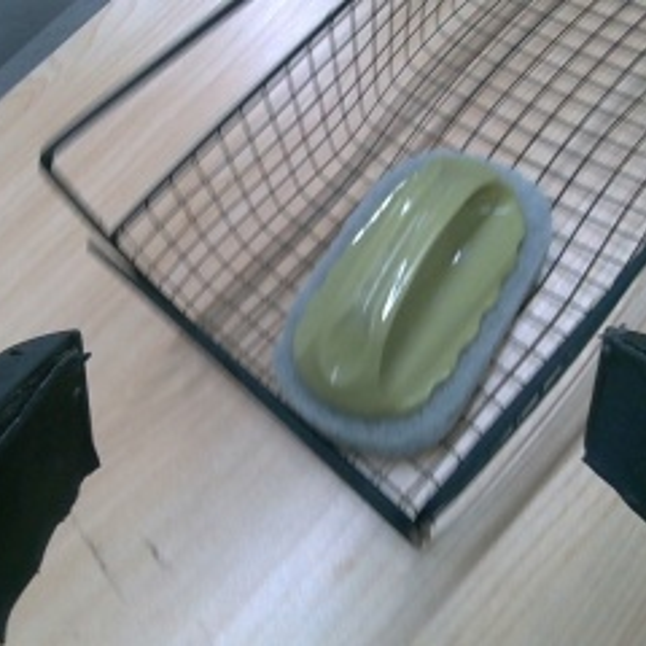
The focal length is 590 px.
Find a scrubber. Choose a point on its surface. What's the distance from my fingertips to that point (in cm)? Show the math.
Where the fingertips would meet: pixel (324, 362), depth ≈ 11.4 cm
Scrubber: pixel (423, 275), depth ≈ 22.1 cm
Ahead = object depth - fingertip depth = 22.1 - 11.4 = 10.7 cm
Right of the fingertips ≈ 4.7 cm
Down from the fingertips ≈ -2.5 cm
Straight-line distance = sqrt(ahead^2 + right^2 + down^2) = sqrt(10.7^2 + 4.7^2 + (-2.5)^2) = 12.0 cm
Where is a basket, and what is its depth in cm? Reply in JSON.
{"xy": [612, 95], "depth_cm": 26.9}
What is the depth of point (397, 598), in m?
0.21
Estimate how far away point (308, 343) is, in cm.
22.5
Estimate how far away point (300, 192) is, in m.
0.29
